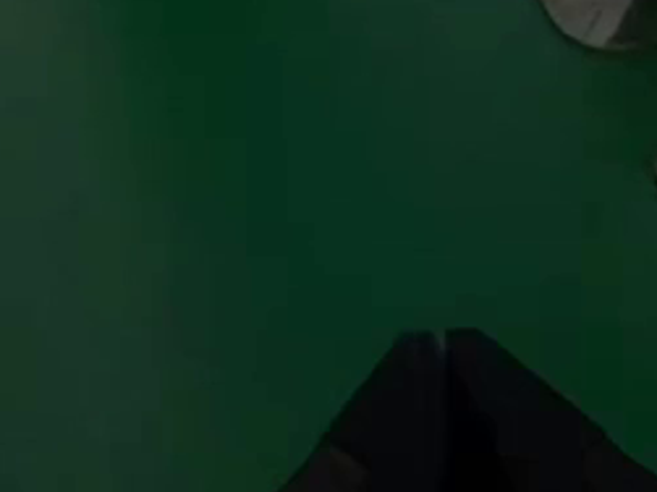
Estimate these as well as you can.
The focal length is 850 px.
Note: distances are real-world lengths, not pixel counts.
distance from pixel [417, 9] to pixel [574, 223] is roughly 14.8 cm
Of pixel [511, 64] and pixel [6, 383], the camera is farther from pixel [511, 64].
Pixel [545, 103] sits 41.7 cm from the camera.
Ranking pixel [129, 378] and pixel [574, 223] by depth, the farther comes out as pixel [574, 223].
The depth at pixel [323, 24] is 42.6 cm.
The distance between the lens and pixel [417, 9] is 44.3 cm.
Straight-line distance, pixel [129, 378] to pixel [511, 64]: 25.1 cm.
